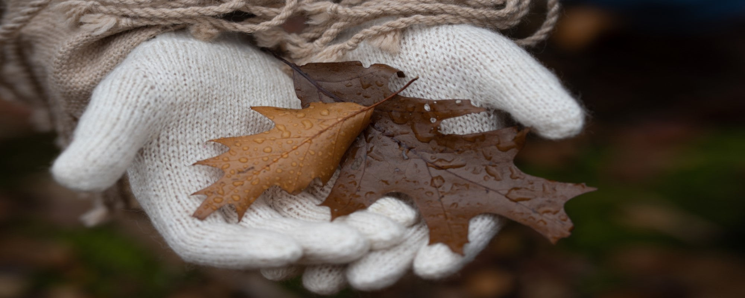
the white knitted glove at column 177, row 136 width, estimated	98 millimeters
